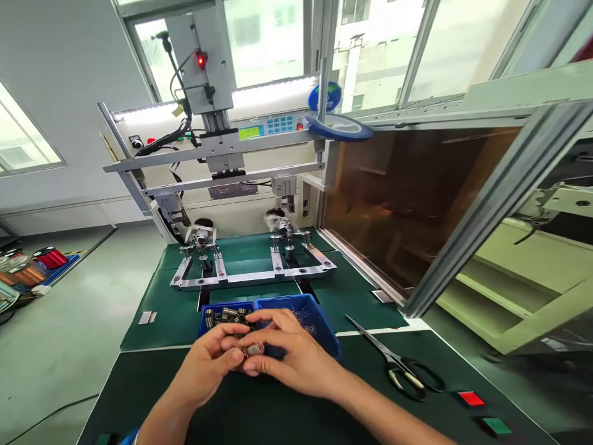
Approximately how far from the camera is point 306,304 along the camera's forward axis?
1.507ft

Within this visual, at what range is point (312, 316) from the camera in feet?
1.447

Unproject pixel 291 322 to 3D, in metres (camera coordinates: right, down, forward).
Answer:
(-0.009, 0.191, 0.294)

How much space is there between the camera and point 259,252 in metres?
0.677

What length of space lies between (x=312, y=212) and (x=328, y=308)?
41.9 cm

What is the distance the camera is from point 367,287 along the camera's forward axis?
0.559 meters

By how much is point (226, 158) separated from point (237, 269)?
0.465m

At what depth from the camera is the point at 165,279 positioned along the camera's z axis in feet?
1.700

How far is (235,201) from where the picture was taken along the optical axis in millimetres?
636

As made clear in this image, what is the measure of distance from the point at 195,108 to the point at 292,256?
0.550 meters

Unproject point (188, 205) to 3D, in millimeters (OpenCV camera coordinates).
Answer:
(-366, -83, 605)

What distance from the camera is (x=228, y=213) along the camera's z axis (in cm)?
66.1

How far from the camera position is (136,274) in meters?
1.462

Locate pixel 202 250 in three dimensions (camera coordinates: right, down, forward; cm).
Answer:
(-27.5, 11.4, 53.1)

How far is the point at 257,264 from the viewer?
620mm
